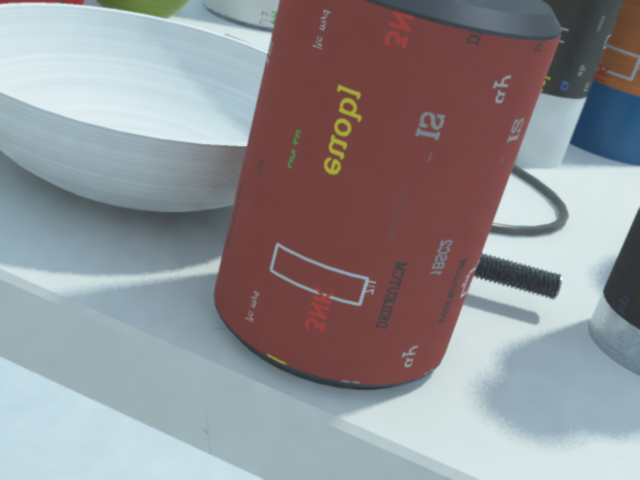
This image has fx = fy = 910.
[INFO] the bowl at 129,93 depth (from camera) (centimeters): 39.2
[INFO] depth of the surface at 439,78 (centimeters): 21.4
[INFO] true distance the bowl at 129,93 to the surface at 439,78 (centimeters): 21.1
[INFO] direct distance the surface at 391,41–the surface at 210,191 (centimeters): 10.4
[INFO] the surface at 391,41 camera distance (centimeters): 21.1
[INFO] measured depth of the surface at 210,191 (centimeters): 29.6
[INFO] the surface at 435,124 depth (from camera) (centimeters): 21.9
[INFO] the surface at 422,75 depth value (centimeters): 21.3
